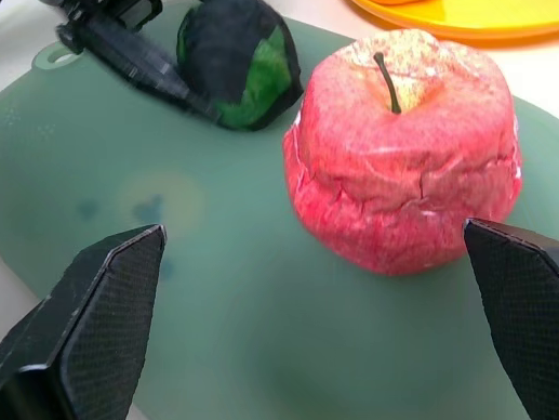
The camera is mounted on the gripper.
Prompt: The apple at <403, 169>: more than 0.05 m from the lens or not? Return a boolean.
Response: True

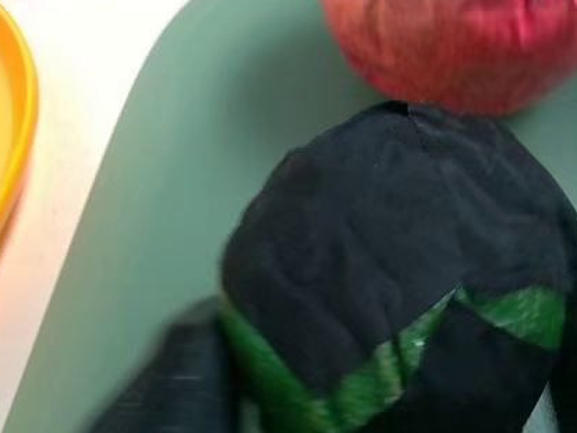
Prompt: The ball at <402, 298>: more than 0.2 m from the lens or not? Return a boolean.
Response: False

